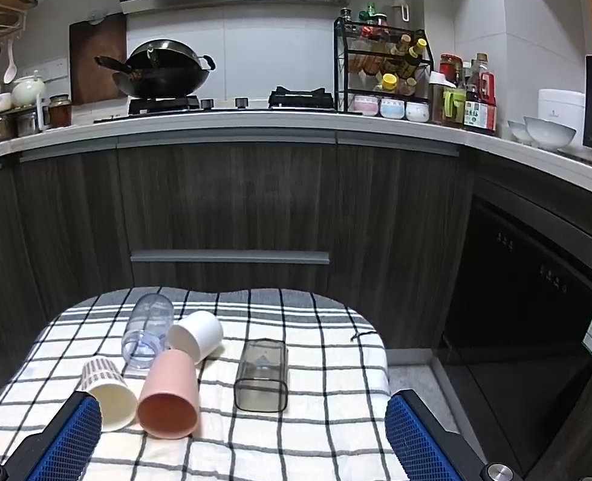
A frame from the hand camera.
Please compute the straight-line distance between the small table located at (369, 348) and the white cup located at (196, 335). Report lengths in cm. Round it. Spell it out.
Twenty-eight centimetres.
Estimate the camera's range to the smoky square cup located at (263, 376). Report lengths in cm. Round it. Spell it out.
Fifty centimetres.
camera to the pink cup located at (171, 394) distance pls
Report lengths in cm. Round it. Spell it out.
Thirty-six centimetres.
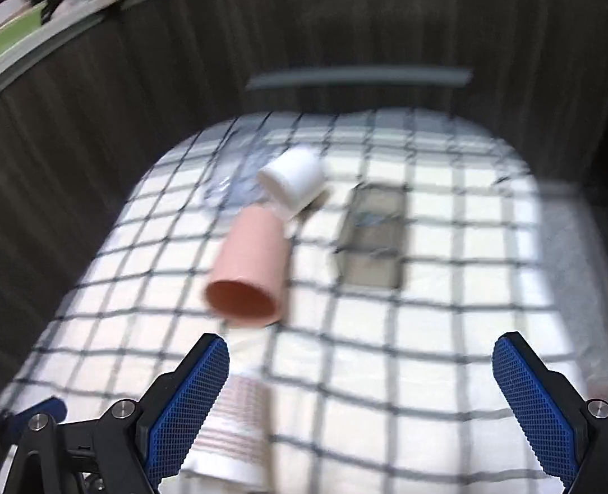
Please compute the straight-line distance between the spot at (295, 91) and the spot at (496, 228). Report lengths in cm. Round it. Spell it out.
Seventy-one centimetres.
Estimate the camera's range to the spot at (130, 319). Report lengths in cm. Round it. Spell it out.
Thirty-seven centimetres.
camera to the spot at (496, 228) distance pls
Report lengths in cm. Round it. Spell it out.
Thirty-four centimetres.
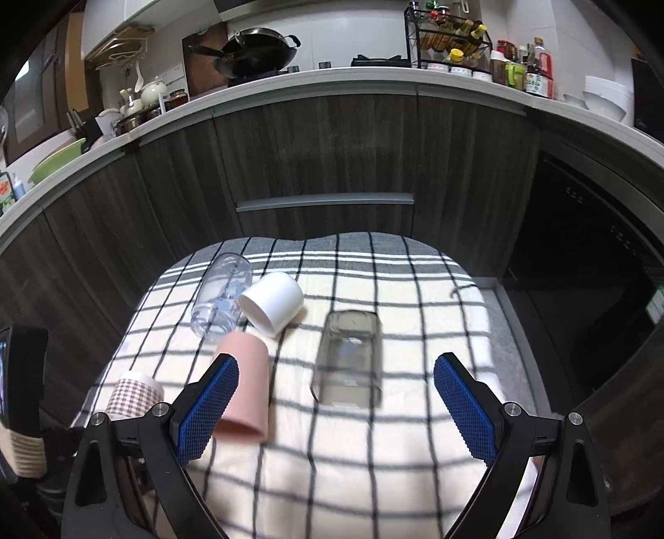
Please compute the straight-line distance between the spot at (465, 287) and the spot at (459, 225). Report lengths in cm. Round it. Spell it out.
Fifty-three centimetres.
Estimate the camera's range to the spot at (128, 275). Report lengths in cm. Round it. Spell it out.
Seventy centimetres.
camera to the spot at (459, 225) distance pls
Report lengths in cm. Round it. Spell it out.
Seventy-nine centimetres.
